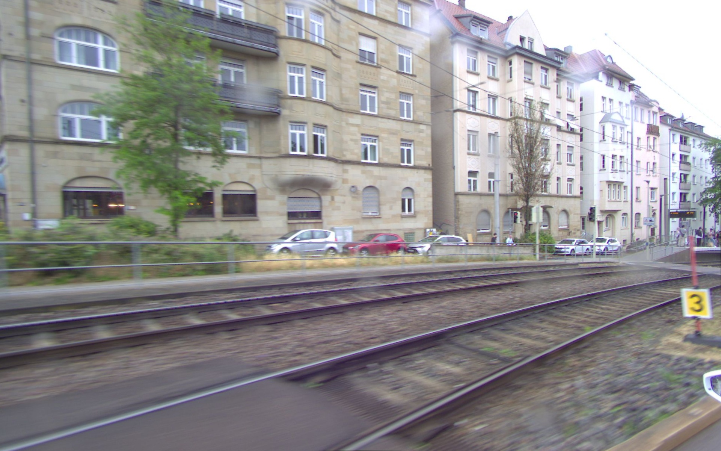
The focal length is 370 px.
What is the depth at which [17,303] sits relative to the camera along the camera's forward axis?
20.7 ft

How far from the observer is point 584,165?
43.2m

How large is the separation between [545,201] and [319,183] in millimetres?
23929

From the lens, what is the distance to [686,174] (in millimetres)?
58127

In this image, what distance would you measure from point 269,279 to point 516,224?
3059 centimetres

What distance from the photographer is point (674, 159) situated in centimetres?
5567

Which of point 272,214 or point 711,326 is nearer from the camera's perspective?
point 711,326

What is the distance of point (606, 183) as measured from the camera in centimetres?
4375

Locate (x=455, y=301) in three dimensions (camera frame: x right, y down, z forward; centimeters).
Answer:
(216, 164, 863)

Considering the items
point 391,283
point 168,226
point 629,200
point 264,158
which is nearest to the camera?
point 391,283

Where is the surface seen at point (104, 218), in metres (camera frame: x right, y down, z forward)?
(-12.64, -0.45, 18.09)

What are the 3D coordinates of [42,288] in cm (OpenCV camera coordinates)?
(-686, 123, 791)

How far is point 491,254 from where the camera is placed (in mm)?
19557

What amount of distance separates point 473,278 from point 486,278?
74cm

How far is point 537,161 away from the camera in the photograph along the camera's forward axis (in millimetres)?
28592

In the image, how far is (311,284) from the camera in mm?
9448

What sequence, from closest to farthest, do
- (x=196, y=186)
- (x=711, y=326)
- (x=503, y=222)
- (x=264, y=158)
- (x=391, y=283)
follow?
(x=711, y=326) → (x=391, y=283) → (x=196, y=186) → (x=264, y=158) → (x=503, y=222)

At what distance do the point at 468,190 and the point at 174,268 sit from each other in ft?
86.1

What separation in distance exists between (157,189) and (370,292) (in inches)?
436

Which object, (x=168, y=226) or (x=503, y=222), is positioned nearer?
(x=168, y=226)

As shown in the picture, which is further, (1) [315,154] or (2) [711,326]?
(1) [315,154]

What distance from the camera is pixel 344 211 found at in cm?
2503

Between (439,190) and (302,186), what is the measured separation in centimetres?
1391
